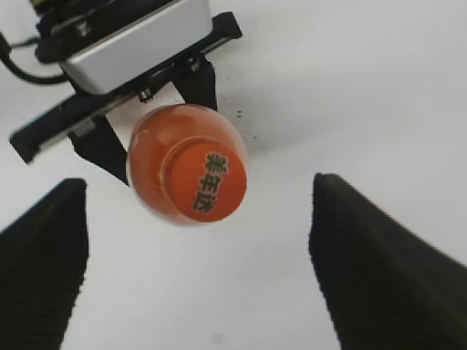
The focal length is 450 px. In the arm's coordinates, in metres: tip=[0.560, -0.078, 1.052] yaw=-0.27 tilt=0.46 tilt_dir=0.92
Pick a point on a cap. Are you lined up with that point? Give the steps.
Cap: at (206, 177)
Going straight down, the gripper lands at: (180, 187)
Error right in the picture ≈ 0.009 m
Error up in the picture ≈ 0.004 m
Picture right, in the arm's axes = (cos(yaw), sin(yaw)) = (cos(-0.27), sin(-0.27)) = (0.964, -0.267)
Picture up, in the arm's axes = (-sin(yaw), cos(yaw)) = (0.267, 0.964)
Move = error right * picture right + error up * picture up = 0.009 * (0.964, -0.267) + 0.004 * (0.267, 0.964) = (0.010, 0.001) m
New position = tip + move = (0.560, -0.078) + (0.010, 0.001) = (0.570, -0.077) m
Length of the move = sqrt(0.010^2 + 0.001^2) = 0.010 m
Lined up (within 0.02 m)? 0.010 < 0.02, so yes
